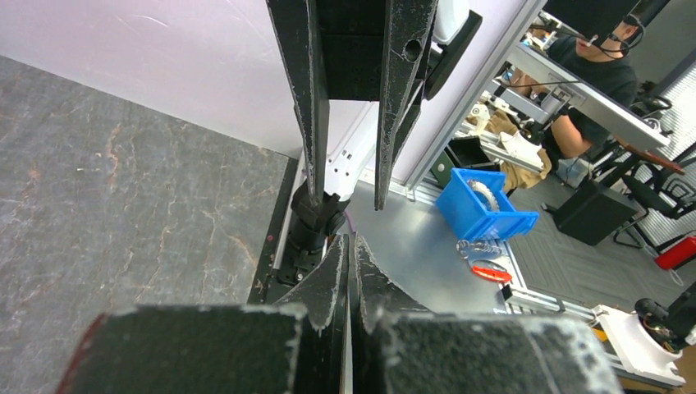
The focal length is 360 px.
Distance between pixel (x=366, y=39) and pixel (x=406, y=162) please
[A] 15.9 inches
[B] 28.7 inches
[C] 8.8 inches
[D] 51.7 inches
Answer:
[B] 28.7 inches
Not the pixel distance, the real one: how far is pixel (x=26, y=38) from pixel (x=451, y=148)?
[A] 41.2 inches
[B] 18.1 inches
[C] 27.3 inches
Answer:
[A] 41.2 inches
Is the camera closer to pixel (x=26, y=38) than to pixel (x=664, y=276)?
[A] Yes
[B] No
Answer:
[A] Yes
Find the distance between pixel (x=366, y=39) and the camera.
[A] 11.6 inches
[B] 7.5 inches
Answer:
[B] 7.5 inches
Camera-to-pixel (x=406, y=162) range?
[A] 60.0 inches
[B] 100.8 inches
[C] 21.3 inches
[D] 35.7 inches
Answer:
[D] 35.7 inches
